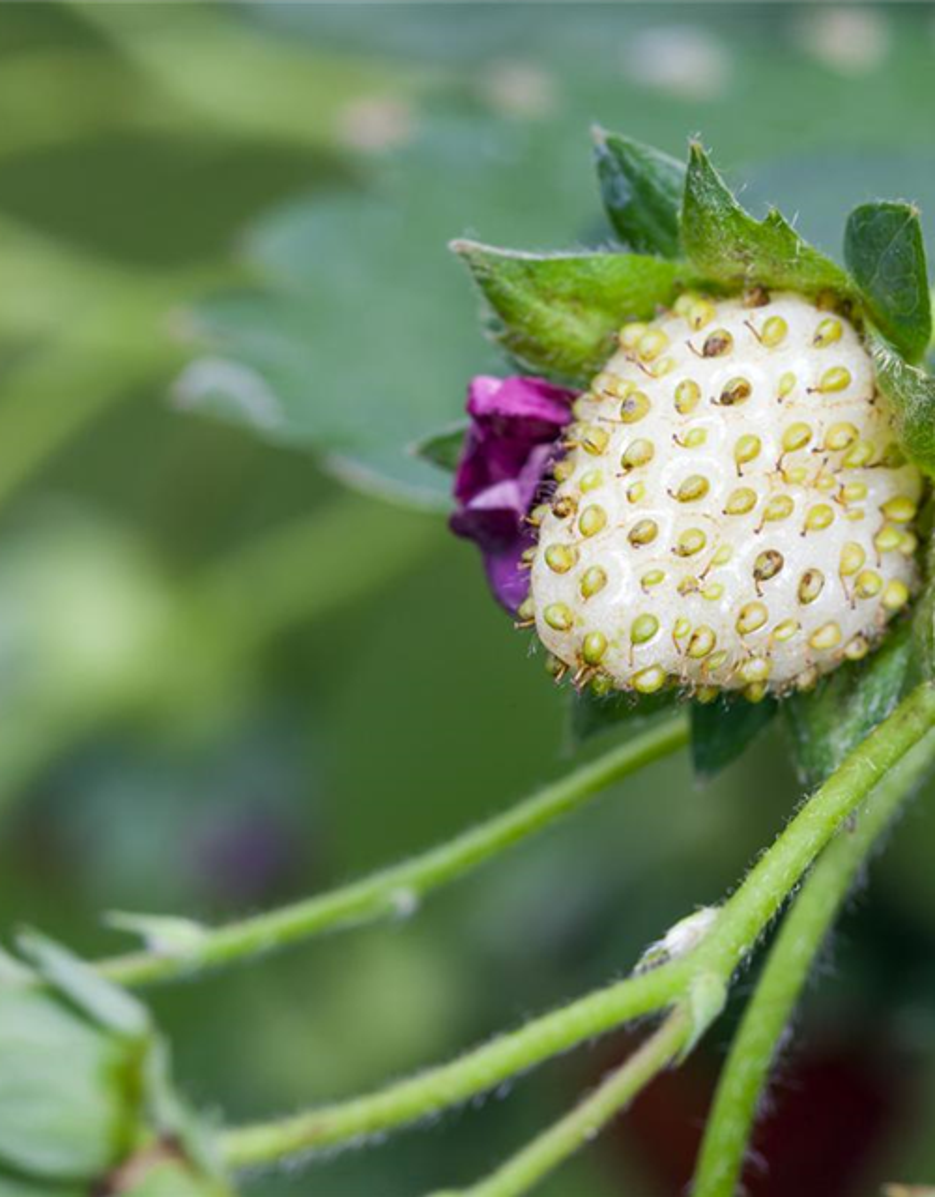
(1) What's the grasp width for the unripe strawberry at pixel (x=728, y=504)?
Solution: 2 cm.
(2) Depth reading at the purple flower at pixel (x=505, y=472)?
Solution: 17 cm.
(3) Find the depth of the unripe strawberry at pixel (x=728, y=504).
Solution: 16 cm.
